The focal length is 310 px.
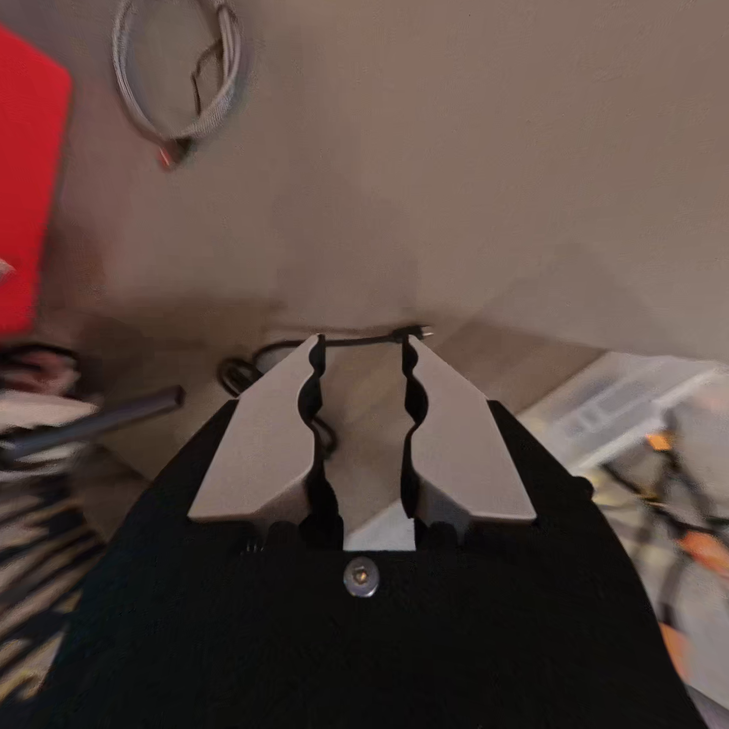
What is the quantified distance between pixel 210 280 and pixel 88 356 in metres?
0.189

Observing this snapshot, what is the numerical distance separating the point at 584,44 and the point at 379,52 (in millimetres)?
118

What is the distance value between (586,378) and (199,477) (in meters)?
0.230

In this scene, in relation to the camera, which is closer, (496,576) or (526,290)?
(496,576)

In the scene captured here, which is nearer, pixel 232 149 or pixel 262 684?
pixel 262 684

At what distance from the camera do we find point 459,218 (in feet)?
0.678

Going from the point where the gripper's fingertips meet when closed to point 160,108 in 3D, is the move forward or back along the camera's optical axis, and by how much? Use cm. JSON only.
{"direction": "forward", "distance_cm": 9.2}

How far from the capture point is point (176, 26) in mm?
227

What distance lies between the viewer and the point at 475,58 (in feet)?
0.607

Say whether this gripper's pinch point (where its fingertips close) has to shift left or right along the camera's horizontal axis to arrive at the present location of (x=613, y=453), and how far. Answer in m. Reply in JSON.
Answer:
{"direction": "right", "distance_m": 0.099}

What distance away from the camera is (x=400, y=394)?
9.71 inches

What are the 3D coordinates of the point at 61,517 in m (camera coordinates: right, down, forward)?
(-0.350, 0.176, 0.353)

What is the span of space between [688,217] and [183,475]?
273 mm

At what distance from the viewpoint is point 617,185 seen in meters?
0.180

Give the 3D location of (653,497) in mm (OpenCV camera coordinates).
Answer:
(190, 88, 201)

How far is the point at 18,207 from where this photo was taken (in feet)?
0.905

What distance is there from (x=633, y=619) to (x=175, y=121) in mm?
362

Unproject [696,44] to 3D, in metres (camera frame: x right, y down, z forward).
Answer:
(0.173, -0.166, 0.159)

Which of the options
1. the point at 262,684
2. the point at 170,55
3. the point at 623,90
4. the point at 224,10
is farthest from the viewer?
the point at 170,55

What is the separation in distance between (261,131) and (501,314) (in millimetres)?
222

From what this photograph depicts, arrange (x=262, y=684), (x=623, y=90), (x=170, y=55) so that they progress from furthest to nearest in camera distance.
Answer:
(x=170, y=55) > (x=623, y=90) > (x=262, y=684)

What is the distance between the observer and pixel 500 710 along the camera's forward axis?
0.124 feet

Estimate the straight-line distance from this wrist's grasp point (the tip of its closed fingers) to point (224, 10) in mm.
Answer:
251

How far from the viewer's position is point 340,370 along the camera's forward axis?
25.6cm

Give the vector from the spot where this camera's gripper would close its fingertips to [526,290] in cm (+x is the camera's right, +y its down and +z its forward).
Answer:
(10.8, -3.7, 5.2)

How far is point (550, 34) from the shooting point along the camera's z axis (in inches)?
6.83

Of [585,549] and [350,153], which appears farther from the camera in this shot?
[350,153]
